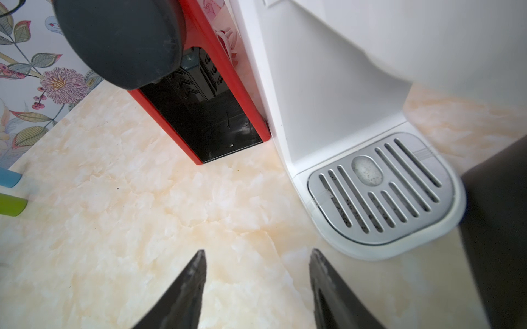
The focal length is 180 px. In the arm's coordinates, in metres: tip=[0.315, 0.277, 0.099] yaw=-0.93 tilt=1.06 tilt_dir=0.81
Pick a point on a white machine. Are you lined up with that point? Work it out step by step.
White machine: at (381, 192)
Going straight down, the gripper lands at: (286, 272)
Error right in the image ~ 0.087 m
Error up in the image ~ 0.051 m
Image right, in the arm's axes = (cos(yaw), sin(yaw)) = (cos(-0.93), sin(-0.93)) = (0.598, -0.802)
Image up, in the arm's axes = (-sin(yaw), cos(yaw)) = (0.802, 0.598)
Move = error right * image right + error up * image up = 0.087 * (0.598, -0.802) + 0.051 * (0.802, 0.598) = (0.093, -0.039) m
New position = tip + move = (0.315, 0.277) + (0.093, -0.039) = (0.408, 0.238) m
Length of the move = sqrt(0.093**2 + (-0.039)**2) = 0.101 m
Lined up (within 0.02 m)? 0.101 >= 0.02, so no
